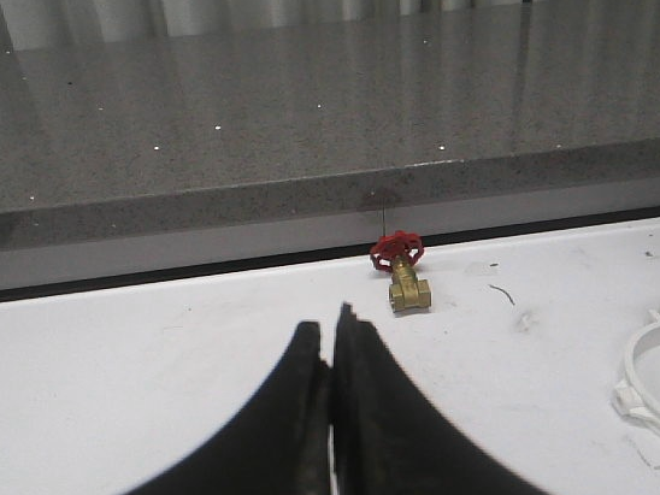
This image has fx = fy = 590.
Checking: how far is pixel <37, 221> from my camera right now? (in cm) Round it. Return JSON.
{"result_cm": 55}
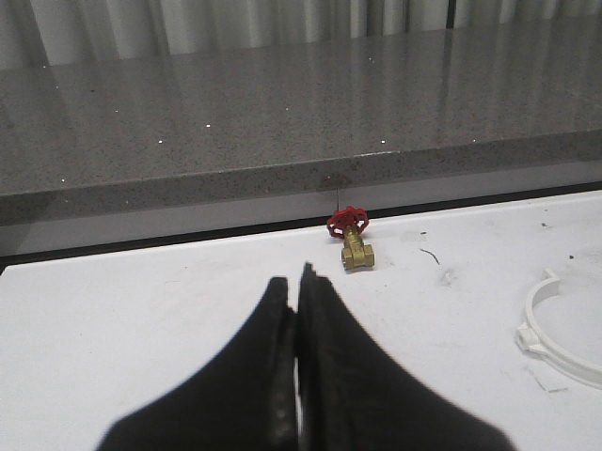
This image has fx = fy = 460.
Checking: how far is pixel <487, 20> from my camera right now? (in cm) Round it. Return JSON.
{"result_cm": 112}
